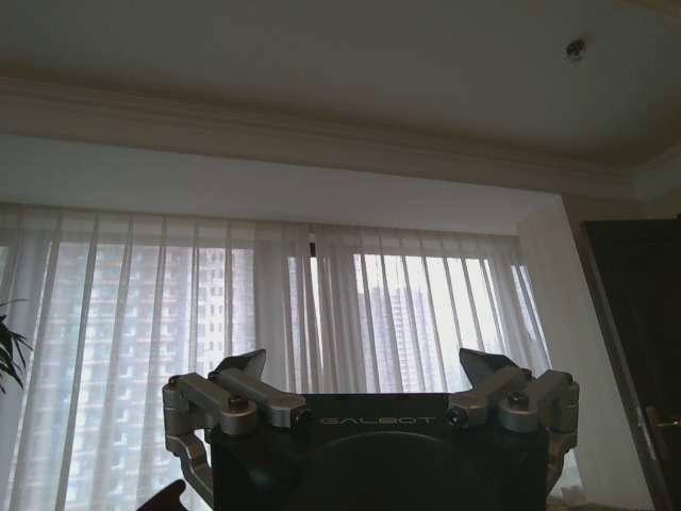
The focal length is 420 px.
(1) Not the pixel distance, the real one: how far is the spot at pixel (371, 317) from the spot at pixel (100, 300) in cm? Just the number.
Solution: 163
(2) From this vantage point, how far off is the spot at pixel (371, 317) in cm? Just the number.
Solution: 283
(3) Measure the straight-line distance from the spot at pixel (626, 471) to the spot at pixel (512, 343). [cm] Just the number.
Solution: 113
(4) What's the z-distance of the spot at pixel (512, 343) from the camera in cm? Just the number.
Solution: 313
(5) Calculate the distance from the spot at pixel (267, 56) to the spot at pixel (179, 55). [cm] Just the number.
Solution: 34
